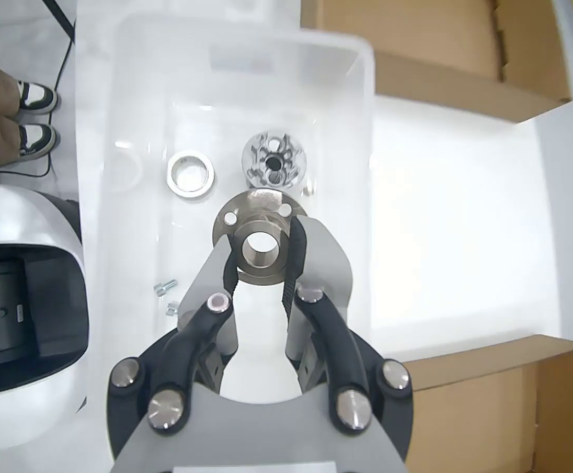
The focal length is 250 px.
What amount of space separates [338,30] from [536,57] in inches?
9.98

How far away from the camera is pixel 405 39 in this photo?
1.012ft

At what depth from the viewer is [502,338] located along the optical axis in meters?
0.32

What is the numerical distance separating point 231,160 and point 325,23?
0.21m

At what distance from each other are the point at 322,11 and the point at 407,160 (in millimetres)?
186

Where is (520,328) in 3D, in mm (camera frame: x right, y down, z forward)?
(298, 118, 324)

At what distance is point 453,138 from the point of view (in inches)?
12.44

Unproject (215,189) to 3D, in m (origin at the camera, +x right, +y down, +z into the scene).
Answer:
(-0.076, -0.048, 0.264)

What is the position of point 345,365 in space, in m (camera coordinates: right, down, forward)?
(0.015, 0.034, 0.068)

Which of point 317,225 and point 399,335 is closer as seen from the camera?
point 317,225

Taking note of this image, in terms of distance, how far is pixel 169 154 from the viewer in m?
0.26

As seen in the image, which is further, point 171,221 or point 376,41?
point 376,41

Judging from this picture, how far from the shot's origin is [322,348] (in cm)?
7.5

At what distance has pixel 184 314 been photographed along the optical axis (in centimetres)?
8.3

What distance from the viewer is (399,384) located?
2.72 inches

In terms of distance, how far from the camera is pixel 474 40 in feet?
1.07

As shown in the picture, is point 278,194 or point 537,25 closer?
point 278,194

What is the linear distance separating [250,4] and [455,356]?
473mm

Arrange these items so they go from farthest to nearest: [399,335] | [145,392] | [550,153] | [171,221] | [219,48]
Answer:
[550,153] → [399,335] → [171,221] → [219,48] → [145,392]

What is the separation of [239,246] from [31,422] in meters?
0.69

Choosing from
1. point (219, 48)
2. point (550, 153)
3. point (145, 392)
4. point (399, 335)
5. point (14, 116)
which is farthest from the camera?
point (14, 116)

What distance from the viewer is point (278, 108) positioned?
27.3 cm

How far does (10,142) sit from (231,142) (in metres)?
0.87
